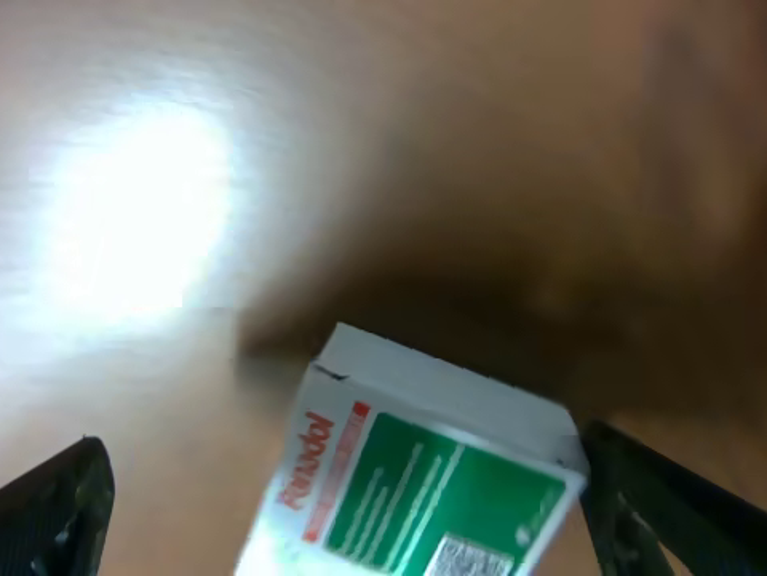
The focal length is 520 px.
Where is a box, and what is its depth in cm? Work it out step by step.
Position in the image: (425, 487)
Edge pixels: (286, 447), (548, 540)
Span in pixels = √((548 - 286)² + (540 - 447)²) = 278 px
Actual span ≈ 4.8 cm
Depth = focal length × actual span / span in pixels = 520 × 4.8 / 278 = 9.0 cm
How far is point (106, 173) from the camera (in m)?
0.11
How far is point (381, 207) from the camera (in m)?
0.10
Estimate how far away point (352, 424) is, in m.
0.09
